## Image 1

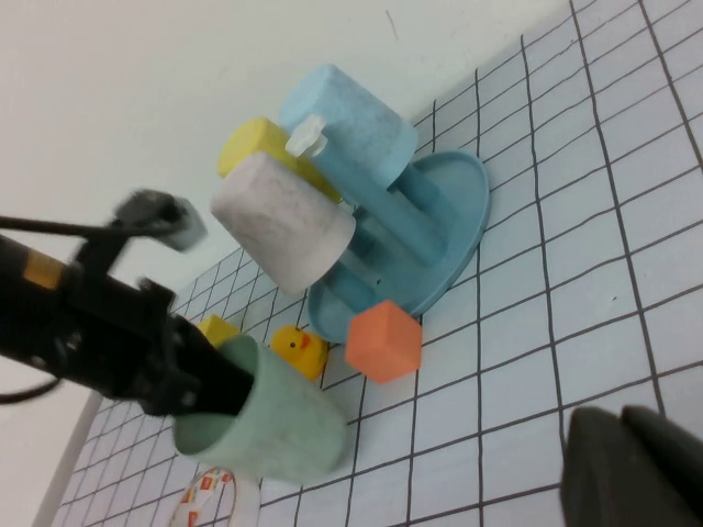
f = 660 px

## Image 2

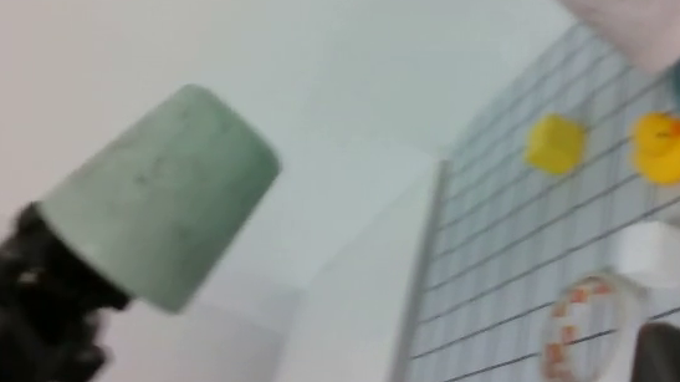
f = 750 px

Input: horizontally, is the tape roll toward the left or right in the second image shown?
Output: Right.
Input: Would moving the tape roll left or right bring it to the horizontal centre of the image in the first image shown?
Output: Right.
